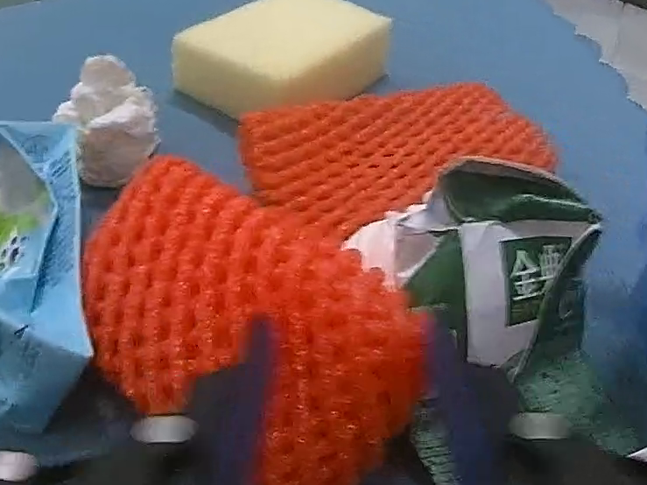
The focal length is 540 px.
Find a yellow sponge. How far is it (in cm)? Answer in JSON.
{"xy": [280, 51], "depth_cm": 24.3}
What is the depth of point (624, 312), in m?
0.179
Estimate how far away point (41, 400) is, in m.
0.123
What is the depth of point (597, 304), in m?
0.182
